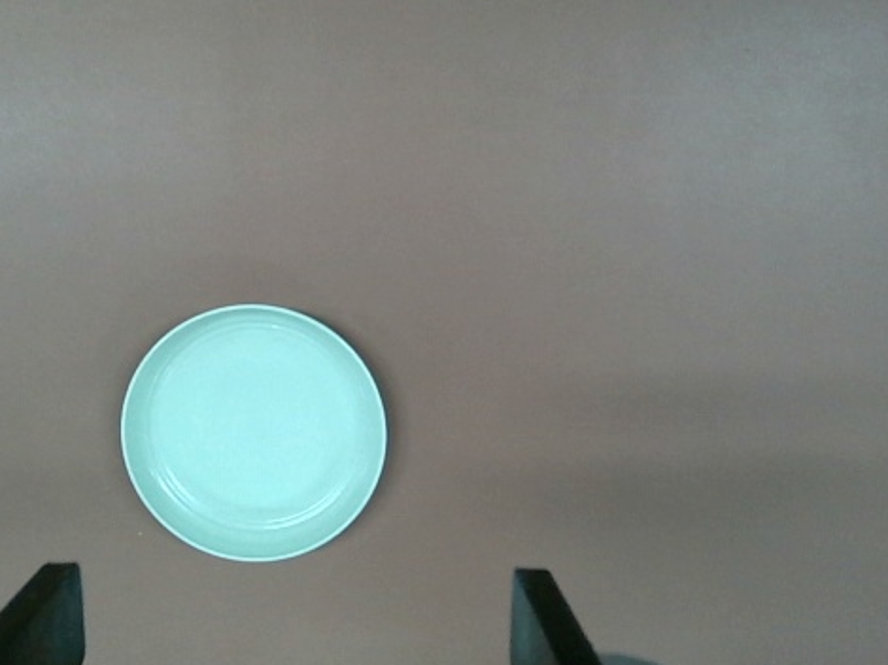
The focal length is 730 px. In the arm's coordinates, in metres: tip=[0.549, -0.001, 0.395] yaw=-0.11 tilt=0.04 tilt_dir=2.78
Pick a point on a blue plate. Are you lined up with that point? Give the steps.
Blue plate: at (254, 418)
Going straight down, the gripper lands at: (352, 341)
Gap right in the image ≈ -0.077 m
Gap up in the image ≈ -0.060 m
Image right, in the arm's axes = (cos(yaw), sin(yaw)) = (cos(-0.11), sin(-0.11)) = (0.994, -0.110)
Image up, in the arm's axes = (-sin(yaw), cos(yaw)) = (0.110, 0.994)
Move = gap right × image right + gap up × image up = -0.077 × (0.994, -0.110) + (-0.060) × (0.110, 0.994) = (-0.083, -0.051) m
Target = tip + move = (0.549, -0.001) + (-0.083, -0.051) = (0.466, -0.052) m
Length of the move = √((-0.083)² + (-0.051)²) = 0.097 m
Lined up (within 0.02 m)? 0.097 ≥ 0.02, so no
